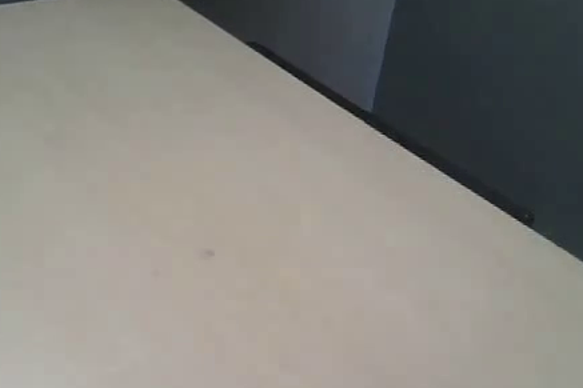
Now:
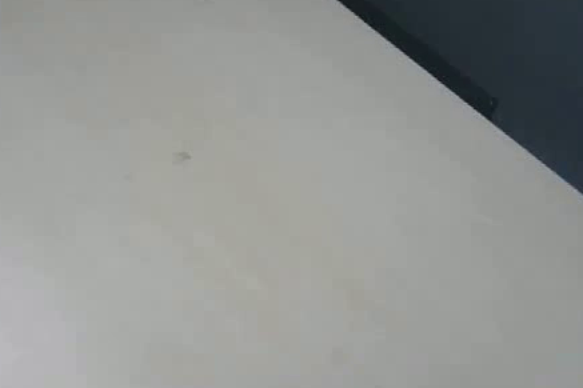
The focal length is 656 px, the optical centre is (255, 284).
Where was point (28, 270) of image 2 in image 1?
[50, 355]
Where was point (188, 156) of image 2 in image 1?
[211, 252]
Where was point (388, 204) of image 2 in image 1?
[410, 292]
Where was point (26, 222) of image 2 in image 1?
[52, 312]
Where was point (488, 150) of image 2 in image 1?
[511, 242]
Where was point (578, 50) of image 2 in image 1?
out of view
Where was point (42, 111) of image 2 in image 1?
[77, 217]
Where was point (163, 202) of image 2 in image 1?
[185, 293]
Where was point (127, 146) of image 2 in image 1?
[153, 244]
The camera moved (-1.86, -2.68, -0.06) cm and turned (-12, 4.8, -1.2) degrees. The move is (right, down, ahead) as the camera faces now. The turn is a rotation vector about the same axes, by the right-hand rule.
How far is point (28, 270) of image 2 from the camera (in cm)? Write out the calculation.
Same point in image 1: (50, 355)
Lens distortion: small
With the camera's turn undone = (50, 355) rotated by (12, -4.8, 1.2) degrees = (-12, 212)
Shift in y = 212 - 270 = -58 px
Pixels from centre = 212 - 284 = -72 px
Depth = (focal length · move down - pixels from centre · move ahead) / shift = (656 · (-2.68) - (-72) · (-0.06)) / (-58) = (-1758.08 - 4.32) / (-58) = -1762.4 / (-58) = 30.4 cm
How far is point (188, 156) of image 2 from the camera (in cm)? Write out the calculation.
Same point in image 1: (211, 252)
Lens distortion: small
With the camera's turn undone = (211, 252) rotated by (12, -4.8, 1.2) degrees = (155, 108)
Shift in y = 108 - 156 = -48 px
Pixels from centre = 108 - 284 = -176 px
Depth = (focal length · move down - pixels from centre · move ahead) / shift = (656 · (-2.68) - (-176) · (-0.06)) / (-48) = (-1758.08 - 10.56) / (-48) = -1768.64 / (-48) = 36.8 cm
